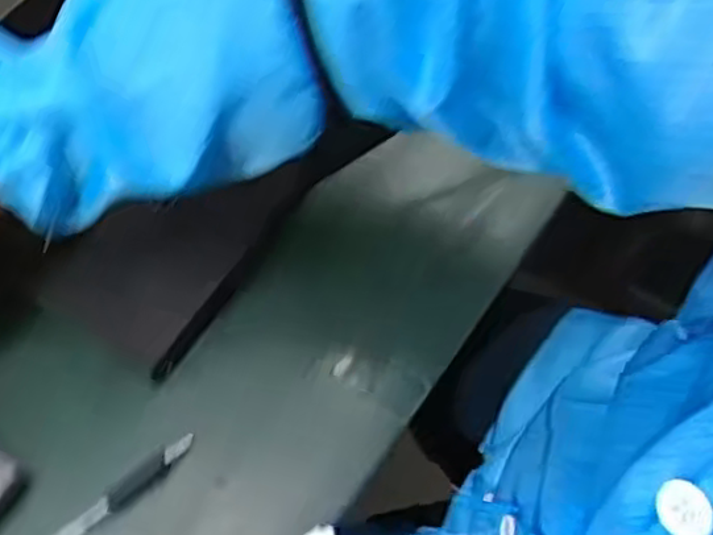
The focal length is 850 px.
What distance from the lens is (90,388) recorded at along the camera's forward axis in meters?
0.451

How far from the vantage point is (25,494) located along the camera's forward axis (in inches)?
16.79

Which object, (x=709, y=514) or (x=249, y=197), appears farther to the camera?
(x=249, y=197)

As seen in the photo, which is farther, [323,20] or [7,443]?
[7,443]

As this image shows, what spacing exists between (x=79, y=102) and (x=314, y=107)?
0.336 feet

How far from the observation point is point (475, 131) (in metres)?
0.391

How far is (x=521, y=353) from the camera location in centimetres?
73.3

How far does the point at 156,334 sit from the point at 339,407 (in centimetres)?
10.8

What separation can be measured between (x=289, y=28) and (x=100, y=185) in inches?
4.08

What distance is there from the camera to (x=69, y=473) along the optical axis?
441 mm

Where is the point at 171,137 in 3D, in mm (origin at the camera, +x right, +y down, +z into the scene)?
(-78, -55, 352)

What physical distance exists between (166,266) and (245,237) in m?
0.047

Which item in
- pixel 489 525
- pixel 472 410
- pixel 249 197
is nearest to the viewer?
pixel 249 197

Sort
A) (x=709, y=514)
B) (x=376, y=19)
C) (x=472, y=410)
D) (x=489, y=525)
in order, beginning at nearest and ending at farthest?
(x=709, y=514), (x=376, y=19), (x=489, y=525), (x=472, y=410)

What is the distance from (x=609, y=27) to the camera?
12.46 inches

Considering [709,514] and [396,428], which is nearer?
[709,514]

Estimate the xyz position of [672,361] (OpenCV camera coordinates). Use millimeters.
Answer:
(144, 44, 415)

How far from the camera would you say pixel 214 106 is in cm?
35.4

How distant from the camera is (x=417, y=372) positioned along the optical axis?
46.7cm

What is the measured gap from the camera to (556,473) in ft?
1.434

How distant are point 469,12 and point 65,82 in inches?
6.46

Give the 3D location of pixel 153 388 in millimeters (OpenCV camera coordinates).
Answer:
(-112, 66, 456)
